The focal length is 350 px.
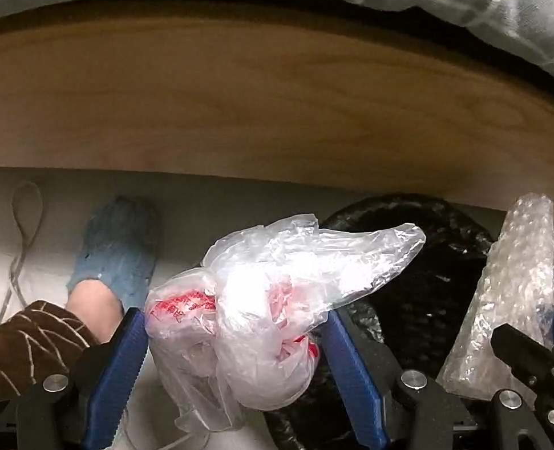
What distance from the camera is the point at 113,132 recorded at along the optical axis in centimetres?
21.4

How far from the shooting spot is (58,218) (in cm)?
48.5

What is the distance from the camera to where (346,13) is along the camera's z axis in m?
0.13

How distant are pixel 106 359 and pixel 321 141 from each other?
7.37 inches

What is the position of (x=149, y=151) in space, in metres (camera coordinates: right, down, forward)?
(-0.093, -0.054, 0.243)

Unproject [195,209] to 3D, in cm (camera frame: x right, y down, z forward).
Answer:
(-12.3, -2.4, 52.3)

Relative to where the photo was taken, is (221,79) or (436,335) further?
(436,335)

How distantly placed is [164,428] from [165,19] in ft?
1.69

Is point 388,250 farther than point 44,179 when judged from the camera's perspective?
No

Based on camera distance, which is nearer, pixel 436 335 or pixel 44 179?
pixel 436 335

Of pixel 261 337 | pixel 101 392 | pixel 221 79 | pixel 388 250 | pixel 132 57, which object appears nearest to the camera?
pixel 101 392

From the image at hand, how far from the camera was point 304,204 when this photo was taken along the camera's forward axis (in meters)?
0.55

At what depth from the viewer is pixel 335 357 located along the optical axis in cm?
10.0

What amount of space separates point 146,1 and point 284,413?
0.27 meters

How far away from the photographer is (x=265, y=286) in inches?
4.02

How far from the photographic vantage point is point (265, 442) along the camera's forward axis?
0.46 metres

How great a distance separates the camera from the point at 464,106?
0.577 ft

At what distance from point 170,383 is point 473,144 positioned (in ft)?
0.76

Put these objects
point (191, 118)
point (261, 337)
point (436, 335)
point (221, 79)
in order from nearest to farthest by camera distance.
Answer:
point (261, 337) < point (221, 79) < point (191, 118) < point (436, 335)

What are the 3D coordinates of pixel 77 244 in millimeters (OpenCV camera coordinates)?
(-307, 30, 479)

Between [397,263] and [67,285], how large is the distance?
0.46 meters

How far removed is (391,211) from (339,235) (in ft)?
0.65

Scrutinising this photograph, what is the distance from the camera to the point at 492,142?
0.21 metres
